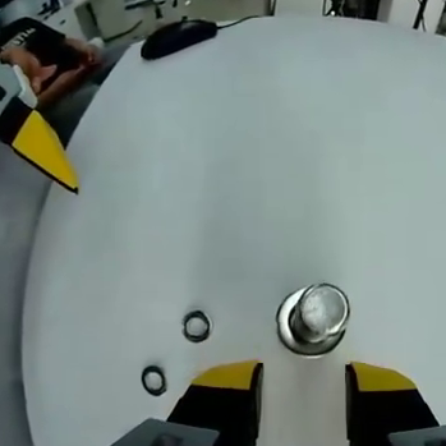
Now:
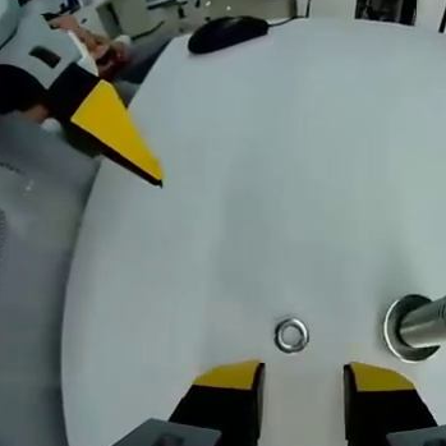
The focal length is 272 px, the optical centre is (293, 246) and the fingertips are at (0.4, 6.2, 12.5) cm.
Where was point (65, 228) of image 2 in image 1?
[26, 230]
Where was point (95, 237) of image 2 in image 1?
[53, 238]
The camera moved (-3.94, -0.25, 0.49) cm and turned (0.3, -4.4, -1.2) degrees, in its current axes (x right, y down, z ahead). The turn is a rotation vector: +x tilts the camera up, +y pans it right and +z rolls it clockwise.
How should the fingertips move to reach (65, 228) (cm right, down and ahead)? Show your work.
Same point in image 1: (26, 230)
Lens distortion: too large to triangulate
Depth by eye ≈ 17.7 cm
Right of the camera ≈ -20.2 cm
Down from the camera ≈ -1.6 cm
Offset = (right, down, depth) - fingertips = (-20.2, -1.6, 17.7) - (0.4, 6.2, 12.5) = (-20.6, -7.8, 5.2) cm
Would the fingertips close on that exact spot? no
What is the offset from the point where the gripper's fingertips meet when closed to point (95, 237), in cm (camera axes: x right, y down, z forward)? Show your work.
Same point in image 1: (53, 238)
Lens distortion: too large to triangulate
Depth by eye ≈ 17.4 cm
Right of the camera ≈ -15.8 cm
Down from the camera ≈ -0.7 cm
Offset = (right, down, depth) - fingertips = (-15.8, -0.7, 17.4) - (0.4, 6.2, 12.5) = (-16.2, -6.9, 4.9) cm
Would the fingertips close on that exact spot? no
